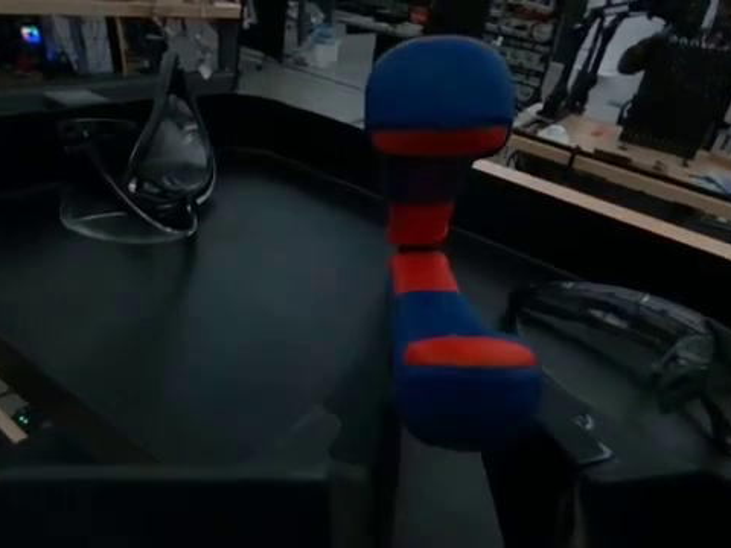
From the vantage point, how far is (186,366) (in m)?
0.174

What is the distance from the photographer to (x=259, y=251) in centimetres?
24.5

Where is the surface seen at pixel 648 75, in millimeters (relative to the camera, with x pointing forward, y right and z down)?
(2026, 1192, -838)

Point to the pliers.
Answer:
[433, 242]

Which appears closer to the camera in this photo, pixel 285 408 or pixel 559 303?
pixel 285 408

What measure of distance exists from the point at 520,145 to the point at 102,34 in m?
2.884

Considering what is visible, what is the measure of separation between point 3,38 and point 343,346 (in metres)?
4.096

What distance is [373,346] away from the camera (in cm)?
19.9

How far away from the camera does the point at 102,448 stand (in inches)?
4.83

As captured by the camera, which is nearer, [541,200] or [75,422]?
[75,422]

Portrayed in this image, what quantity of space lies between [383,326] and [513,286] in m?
0.082

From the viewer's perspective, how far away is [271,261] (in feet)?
0.789

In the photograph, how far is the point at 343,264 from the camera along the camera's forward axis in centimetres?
24.8

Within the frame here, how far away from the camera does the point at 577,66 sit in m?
2.696

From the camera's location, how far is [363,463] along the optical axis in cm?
6.1

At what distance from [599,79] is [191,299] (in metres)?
3.036

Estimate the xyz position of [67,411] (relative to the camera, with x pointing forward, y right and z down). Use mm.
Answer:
(128, -76, 35)
